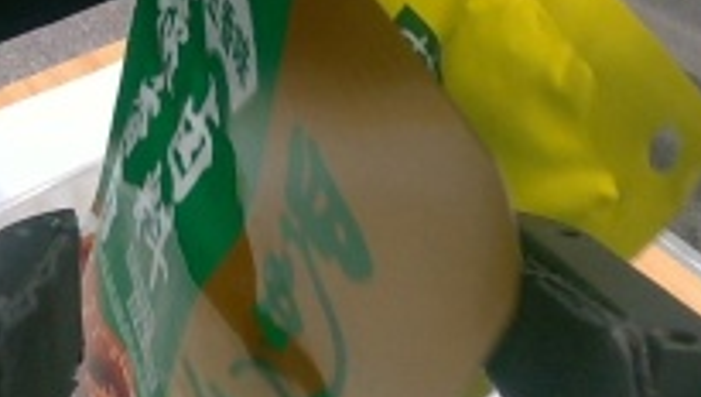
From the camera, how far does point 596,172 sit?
128 millimetres

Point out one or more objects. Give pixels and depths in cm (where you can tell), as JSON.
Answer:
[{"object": "yellow pouch", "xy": [521, 70], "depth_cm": 14.4}, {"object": "green pouch", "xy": [265, 326]}]

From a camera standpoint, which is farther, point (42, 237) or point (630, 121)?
point (630, 121)

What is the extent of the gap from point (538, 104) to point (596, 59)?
0.50 inches

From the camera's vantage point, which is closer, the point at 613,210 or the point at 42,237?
the point at 42,237

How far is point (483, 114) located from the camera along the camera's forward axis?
5.99 inches

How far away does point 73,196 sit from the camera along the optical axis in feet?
0.81

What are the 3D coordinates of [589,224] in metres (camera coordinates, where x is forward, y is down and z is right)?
(0.128, 0.004, 0.038)

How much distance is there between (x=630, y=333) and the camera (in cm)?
7.5

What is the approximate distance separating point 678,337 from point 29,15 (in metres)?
1.36

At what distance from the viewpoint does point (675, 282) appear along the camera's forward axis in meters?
0.39

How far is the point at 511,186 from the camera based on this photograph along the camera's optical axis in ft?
0.47

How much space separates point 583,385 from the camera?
7.9cm

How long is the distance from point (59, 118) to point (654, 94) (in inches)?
13.72

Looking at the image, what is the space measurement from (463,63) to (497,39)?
1.1 centimetres

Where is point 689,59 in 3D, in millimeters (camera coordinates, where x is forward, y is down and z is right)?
(1588, -268, 645)

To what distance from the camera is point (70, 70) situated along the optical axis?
44.5 centimetres
